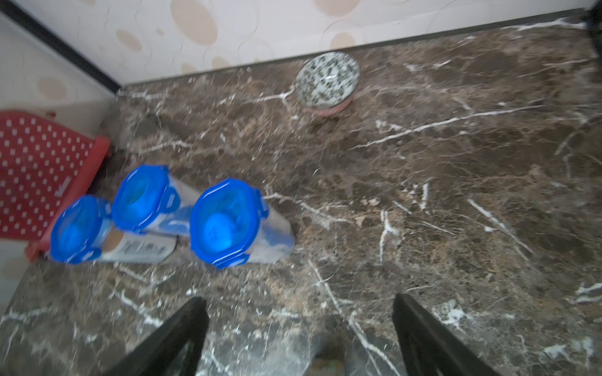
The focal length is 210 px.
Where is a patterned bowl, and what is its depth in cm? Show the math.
Pixel: (327, 80)
Endpoints: (315, 114), (336, 51)
Apparent size = √((336 - 315)² + (114 - 51)²) = 66 px
Real size ≈ 12.3 cm
Distance from the camera = focal length · real size / apparent size = 210 · 12.3 / 66 = 39.1 cm
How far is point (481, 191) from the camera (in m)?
0.293
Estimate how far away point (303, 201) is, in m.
0.364
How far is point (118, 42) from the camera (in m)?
0.579
